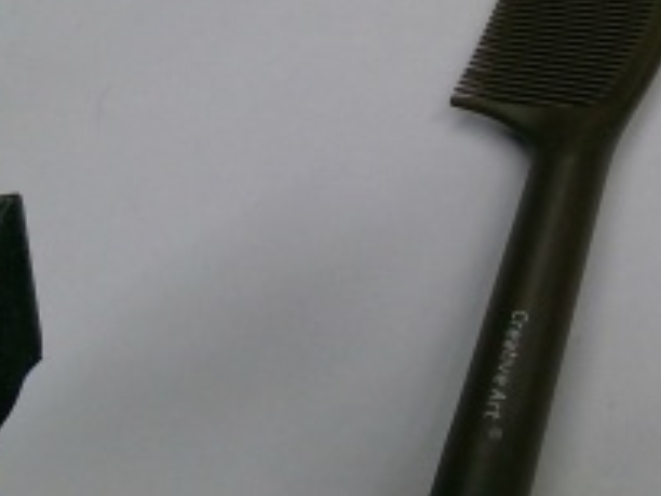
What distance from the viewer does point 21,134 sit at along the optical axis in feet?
0.736

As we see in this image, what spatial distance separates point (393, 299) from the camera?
0.180m

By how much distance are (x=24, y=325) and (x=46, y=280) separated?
0.118m

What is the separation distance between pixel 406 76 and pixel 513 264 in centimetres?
7.3

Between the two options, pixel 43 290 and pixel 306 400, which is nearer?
pixel 306 400

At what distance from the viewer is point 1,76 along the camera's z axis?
0.777ft

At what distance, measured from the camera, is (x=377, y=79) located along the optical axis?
211mm

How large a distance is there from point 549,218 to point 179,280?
0.098 metres

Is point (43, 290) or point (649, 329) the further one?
point (43, 290)

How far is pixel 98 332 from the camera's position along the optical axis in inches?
7.46

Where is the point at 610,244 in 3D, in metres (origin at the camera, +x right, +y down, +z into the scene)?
(0.070, -0.001, 0.177)

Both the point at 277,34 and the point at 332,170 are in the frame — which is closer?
the point at 332,170

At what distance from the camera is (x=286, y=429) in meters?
0.171

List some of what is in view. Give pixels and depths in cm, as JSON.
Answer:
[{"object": "comb", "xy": [558, 202], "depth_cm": 17.2}]

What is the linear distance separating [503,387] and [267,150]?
0.319 feet

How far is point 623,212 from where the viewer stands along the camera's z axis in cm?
18.0

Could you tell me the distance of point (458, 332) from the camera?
0.174 meters

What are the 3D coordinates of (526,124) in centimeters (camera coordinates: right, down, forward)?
(5.2, -3.3, 18.7)
